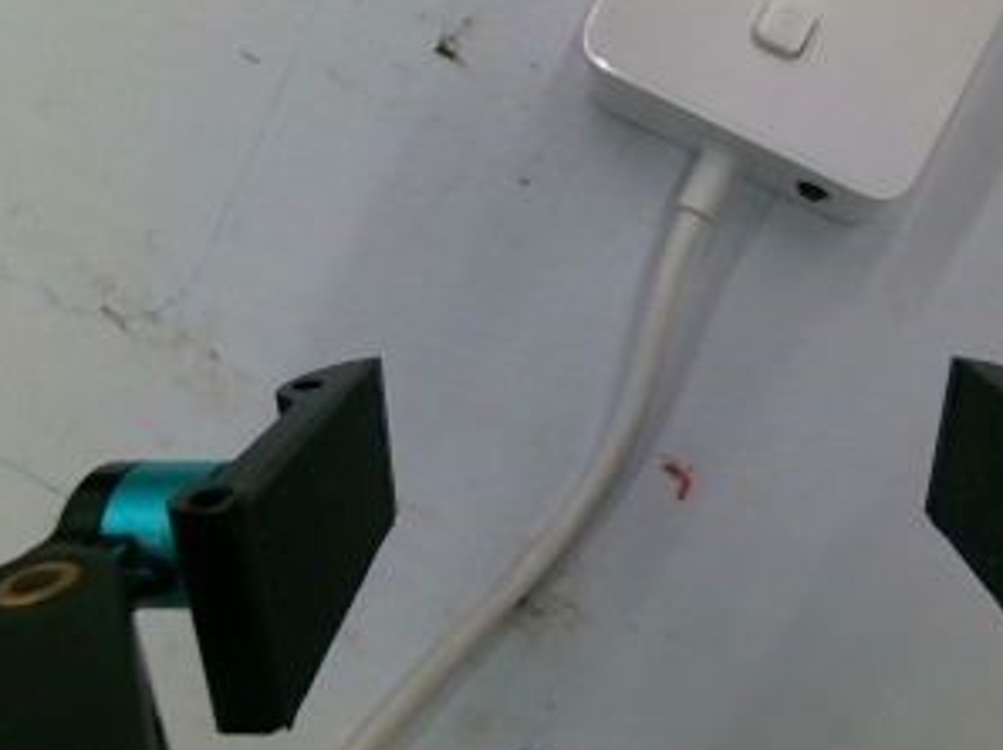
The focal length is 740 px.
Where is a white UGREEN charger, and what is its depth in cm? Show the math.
Position in the image: (815, 76)
Opposite edges: (602, 103), (957, 103)
Size in pixels = 957 − 602 = 355 px
Actual size ≈ 8.5 cm
Distance = focal length × actual size / size in pixels = 740 × 8.5 / 355 = 17.7 cm
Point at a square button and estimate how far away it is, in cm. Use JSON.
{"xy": [778, 35], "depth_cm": 16.8}
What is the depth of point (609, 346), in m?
0.205
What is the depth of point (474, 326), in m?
0.208
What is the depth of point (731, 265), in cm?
20.1
